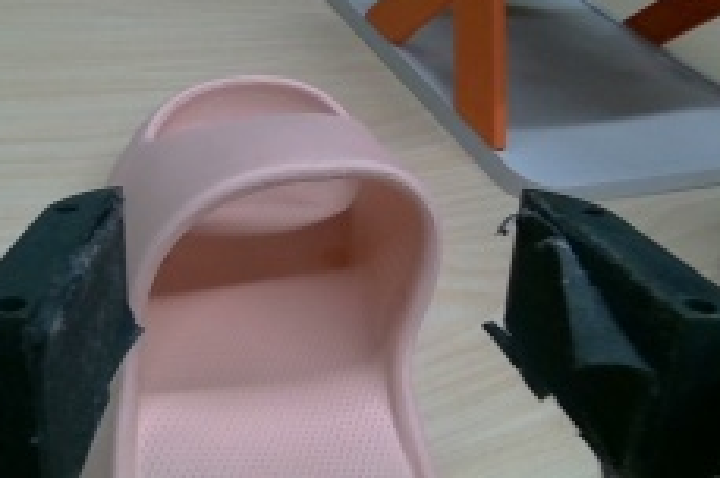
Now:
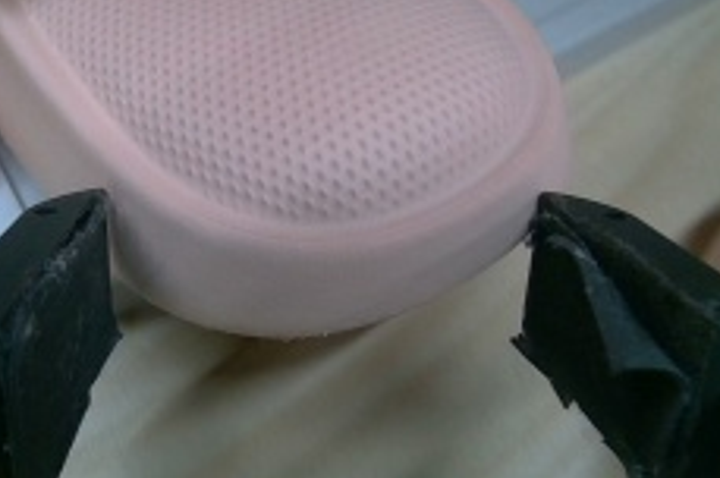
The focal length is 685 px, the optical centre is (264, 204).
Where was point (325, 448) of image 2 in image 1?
hidden
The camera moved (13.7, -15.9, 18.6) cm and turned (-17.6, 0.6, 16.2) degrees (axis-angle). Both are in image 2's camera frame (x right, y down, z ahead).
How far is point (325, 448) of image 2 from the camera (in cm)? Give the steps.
Match in image 1: hidden, so can't triangulate
Estimated depth ≈ 11.6 cm
